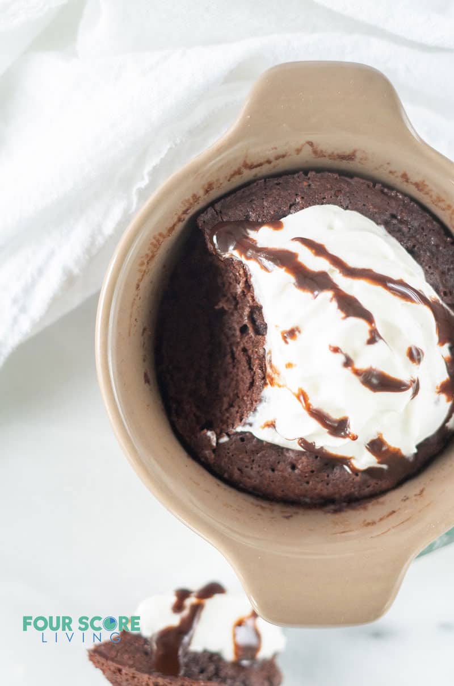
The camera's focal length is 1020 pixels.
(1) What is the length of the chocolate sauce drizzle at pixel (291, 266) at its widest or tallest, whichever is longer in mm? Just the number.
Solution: 44
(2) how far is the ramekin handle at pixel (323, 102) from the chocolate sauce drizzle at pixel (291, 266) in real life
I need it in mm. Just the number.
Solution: 38
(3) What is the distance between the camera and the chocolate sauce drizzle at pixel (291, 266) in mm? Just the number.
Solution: 228
